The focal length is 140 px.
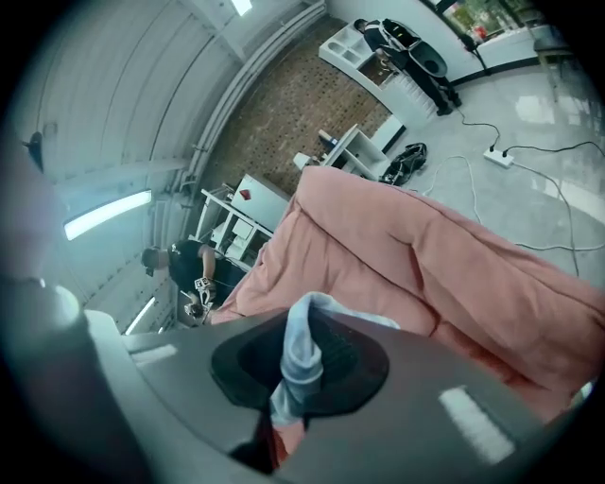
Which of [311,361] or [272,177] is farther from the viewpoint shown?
[272,177]

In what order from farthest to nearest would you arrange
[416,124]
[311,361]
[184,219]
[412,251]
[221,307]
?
[184,219] > [416,124] > [221,307] > [412,251] > [311,361]

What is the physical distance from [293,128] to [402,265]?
2.52 m

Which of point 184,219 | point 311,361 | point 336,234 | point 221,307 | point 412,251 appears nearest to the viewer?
point 311,361

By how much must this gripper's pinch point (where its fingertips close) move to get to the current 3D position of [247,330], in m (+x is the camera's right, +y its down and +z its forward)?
(-0.025, -0.003, -0.042)

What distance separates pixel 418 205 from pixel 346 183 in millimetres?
148

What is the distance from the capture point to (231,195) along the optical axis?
195.5cm

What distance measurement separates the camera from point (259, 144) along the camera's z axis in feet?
6.81

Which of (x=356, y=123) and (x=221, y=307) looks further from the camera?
(x=356, y=123)

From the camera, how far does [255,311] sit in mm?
384

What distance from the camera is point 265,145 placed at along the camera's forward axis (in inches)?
82.09

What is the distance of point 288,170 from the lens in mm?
2285

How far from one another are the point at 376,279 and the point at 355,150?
2.33 metres

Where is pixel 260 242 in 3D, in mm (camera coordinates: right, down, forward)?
(-904, 109, 2708)

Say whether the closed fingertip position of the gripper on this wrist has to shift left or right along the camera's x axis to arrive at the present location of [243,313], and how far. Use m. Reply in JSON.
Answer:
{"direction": "left", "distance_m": 0.195}

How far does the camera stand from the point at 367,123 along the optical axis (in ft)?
6.16

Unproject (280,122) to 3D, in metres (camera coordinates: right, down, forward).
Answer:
(-0.425, -1.846, 1.916)

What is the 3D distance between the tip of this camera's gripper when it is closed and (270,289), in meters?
0.30

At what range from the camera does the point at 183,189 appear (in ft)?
6.74

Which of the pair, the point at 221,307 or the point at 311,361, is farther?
the point at 221,307

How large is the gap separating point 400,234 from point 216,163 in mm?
3006

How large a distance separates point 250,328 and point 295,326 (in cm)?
3.7

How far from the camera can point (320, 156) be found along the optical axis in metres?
2.17

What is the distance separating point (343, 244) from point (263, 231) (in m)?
1.88

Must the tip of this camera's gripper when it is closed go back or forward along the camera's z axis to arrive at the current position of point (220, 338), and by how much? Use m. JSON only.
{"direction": "back", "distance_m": 0.055}

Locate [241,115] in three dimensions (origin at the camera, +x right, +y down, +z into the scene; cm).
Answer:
(-109.2, -203.1, 183.7)

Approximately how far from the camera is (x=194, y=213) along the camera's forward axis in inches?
99.27
